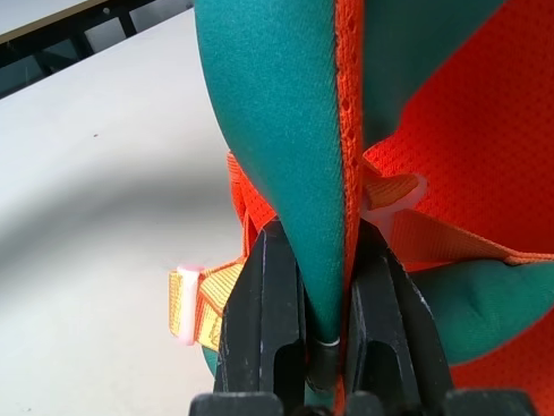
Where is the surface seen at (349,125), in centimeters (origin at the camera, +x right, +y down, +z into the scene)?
(1.3, -1.5, 8.1)

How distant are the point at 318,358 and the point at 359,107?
0.053 metres

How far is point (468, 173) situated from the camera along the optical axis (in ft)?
0.572

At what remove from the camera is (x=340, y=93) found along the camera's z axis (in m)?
0.079

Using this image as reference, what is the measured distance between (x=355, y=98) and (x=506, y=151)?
0.113 m

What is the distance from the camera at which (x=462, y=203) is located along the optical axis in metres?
0.178

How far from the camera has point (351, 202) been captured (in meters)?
0.087

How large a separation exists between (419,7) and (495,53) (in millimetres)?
95

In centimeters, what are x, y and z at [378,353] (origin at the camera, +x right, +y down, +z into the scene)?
(1.8, 2.6, 8.0)

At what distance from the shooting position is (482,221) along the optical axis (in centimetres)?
17.9

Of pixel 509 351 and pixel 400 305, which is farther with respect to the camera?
pixel 509 351

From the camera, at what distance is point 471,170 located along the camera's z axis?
0.173m

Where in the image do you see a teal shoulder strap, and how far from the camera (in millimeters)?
(275, 101), 85 millimeters

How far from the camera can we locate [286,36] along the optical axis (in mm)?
79

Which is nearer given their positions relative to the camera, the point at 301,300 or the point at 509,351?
the point at 301,300

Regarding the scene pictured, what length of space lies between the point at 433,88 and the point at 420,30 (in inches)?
3.59

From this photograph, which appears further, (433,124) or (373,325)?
(433,124)

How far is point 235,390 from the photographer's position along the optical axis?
72 mm
